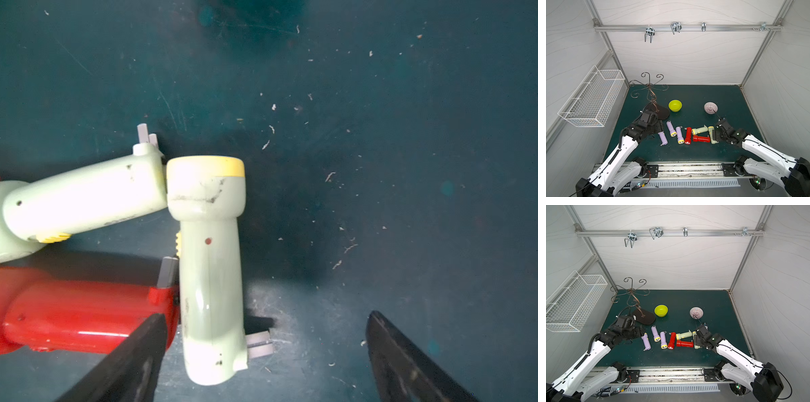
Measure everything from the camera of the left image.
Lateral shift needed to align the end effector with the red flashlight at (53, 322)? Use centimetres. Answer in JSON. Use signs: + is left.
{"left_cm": 12.1}
